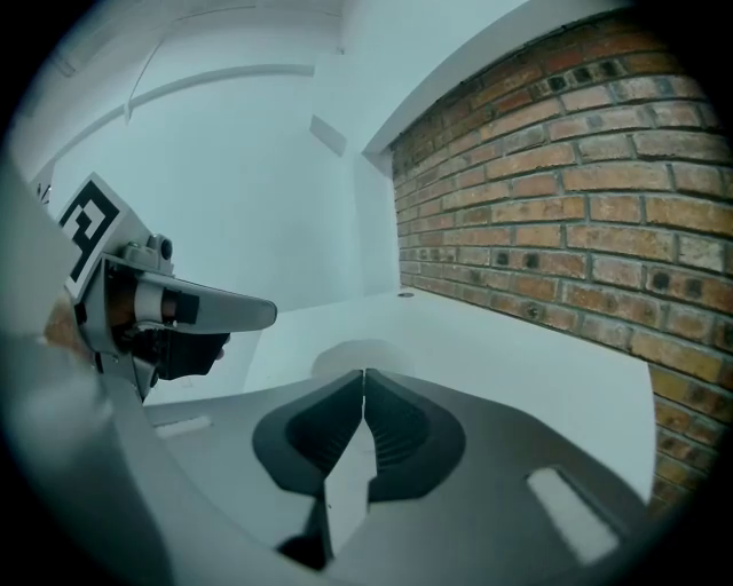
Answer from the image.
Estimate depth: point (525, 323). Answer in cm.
32.1 centimeters
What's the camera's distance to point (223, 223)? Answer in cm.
61.2 centimeters
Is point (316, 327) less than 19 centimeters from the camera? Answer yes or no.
No
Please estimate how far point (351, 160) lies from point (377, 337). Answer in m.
0.754 meters
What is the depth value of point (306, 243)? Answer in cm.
75.5 centimeters
